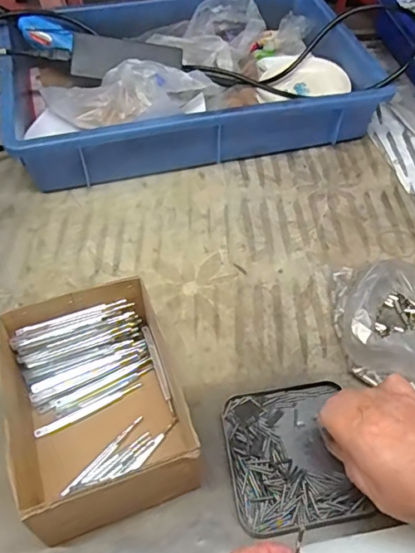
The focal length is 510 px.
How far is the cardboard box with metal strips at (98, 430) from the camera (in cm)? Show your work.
Edges: (49, 299), (122, 519)
True size ≈ 16.9 cm
Size in the image = √((122 − 49)² + (519 − 299)²) = 232 px
Distance from the camera = focal length × true size ÷ size in the image = 510 × 16.9 ÷ 232 = 37.2 cm
